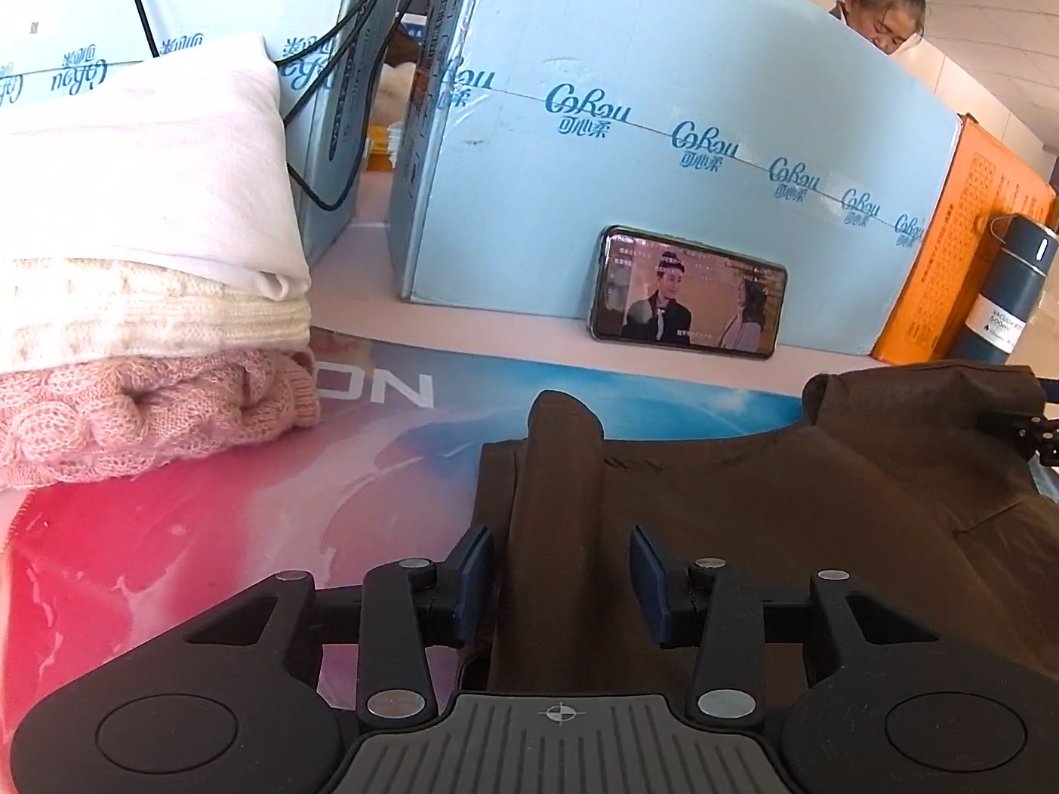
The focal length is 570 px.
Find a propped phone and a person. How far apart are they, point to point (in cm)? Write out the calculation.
Propped phone: pixel (685, 293), depth ≈ 37.2 cm
Person: pixel (885, 10), depth ≈ 85.1 cm
Offset across the image ≈ 99.5 cm
Depth offset = 85.1 − 37.2 = 47.9 cm
Total distance = √(offset across the image² + depth offset²) = √(99.5² + 47.9²) = 110.4 cm
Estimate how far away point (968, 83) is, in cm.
348.9
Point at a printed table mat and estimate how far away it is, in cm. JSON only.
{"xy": [183, 546], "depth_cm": 14.0}
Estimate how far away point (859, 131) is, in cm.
36.4
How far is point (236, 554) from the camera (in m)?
0.146
